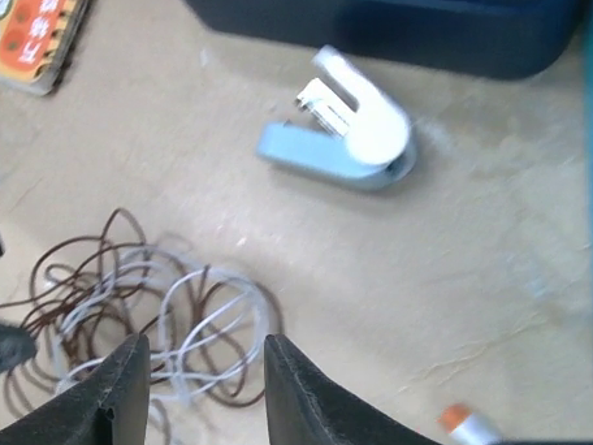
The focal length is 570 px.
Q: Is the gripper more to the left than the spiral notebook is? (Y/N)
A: N
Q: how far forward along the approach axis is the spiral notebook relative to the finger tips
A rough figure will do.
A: 26 centimeters
